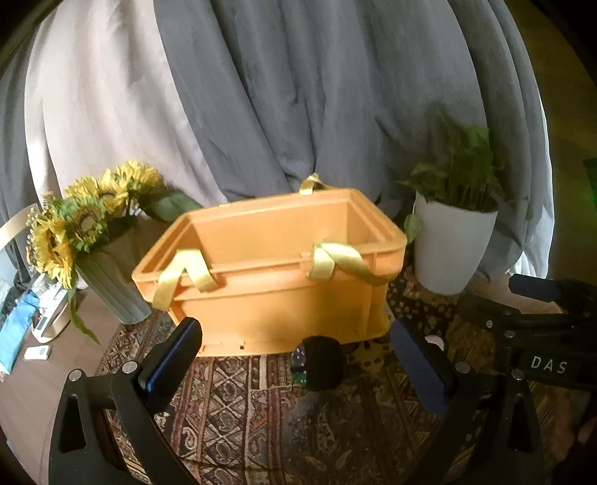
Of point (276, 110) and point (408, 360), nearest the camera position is point (408, 360).
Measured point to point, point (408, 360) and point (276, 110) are 14.3 inches apart.
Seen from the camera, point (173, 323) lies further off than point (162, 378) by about 10.6 inches.
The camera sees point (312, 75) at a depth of 11.8 inches.
